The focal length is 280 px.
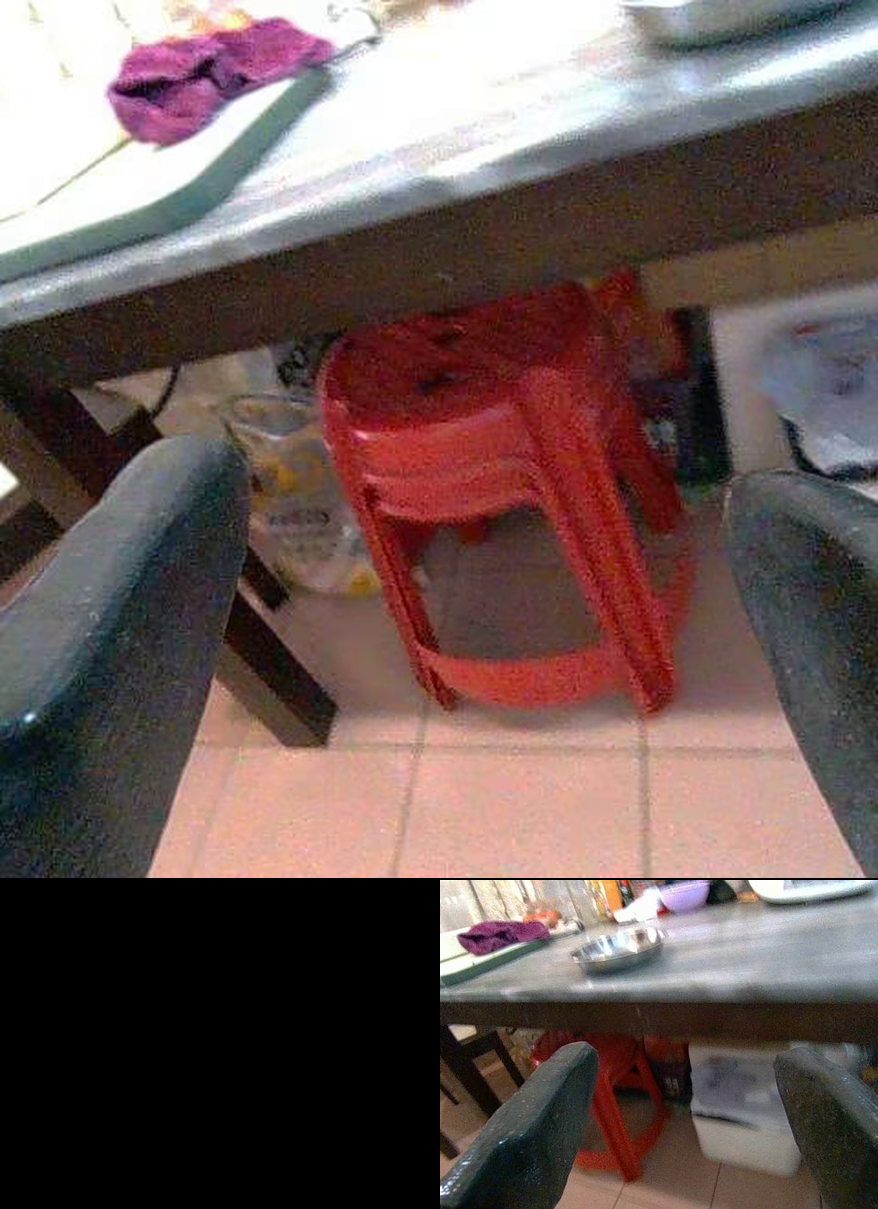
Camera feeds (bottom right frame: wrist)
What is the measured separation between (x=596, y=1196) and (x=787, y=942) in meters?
0.899

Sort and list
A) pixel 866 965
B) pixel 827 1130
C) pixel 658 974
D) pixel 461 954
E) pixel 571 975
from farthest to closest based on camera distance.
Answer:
1. pixel 461 954
2. pixel 571 975
3. pixel 658 974
4. pixel 866 965
5. pixel 827 1130

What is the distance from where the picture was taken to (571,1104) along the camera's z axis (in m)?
0.077

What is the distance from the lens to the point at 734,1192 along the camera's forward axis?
81.7 centimetres

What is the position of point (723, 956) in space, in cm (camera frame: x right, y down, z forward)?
(8.9, -11.5, 38.1)

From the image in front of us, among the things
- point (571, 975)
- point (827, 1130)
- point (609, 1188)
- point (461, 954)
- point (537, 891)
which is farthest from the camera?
point (537, 891)

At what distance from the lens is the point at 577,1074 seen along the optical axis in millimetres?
81

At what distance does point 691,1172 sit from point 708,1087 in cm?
29.9

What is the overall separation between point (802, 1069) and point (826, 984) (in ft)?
0.730

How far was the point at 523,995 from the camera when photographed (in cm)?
43.6

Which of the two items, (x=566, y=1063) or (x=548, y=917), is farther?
(x=548, y=917)

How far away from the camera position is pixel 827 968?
288mm

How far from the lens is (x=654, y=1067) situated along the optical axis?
3.598 ft

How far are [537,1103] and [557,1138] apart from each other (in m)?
0.011

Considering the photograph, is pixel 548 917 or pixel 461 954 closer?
pixel 461 954

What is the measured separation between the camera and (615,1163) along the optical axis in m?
0.863

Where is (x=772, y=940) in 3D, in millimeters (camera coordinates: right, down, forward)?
(165, -145, 403)

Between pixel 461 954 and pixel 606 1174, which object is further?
pixel 606 1174

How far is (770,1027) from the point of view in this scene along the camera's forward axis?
1.058 ft

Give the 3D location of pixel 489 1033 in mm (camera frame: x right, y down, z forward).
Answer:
(-634, -22, 1033)

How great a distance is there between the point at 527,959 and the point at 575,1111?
25.91 inches

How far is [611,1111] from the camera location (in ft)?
2.535

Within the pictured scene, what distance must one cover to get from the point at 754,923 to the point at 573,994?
0.352 metres
